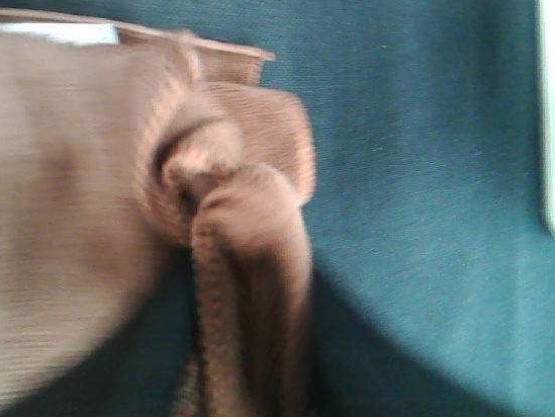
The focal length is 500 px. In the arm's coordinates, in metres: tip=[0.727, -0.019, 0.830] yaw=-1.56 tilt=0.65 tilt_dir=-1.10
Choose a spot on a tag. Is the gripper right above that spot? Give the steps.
Tag: at (76, 33)
Spot straight below the gripper: (101, 215)
Gap right in the picture: about -0.012 m
Gap up in the picture: about 0.067 m
Picture right, in the arm's axes = (cos(yaw), sin(yaw)) = (cos(-1.56), sin(-1.56)) = (0.011, -1.000)
Picture up, in the arm's axes = (-sin(yaw), cos(yaw)) = (1.000, 0.011)
Move = gap right * picture right + gap up * picture up = -0.012 * (0.011, -1.000) + 0.067 * (1.000, 0.011) = (0.067, 0.013) m
Target = tip + move = (0.727, -0.019) + (0.067, 0.013) = (0.794, -0.006) m
Length of the move = sqrt(0.067^2 + 0.013^2) = 0.068 m
Lined up (within 0.02 m)? 0.068 >= 0.02, so no
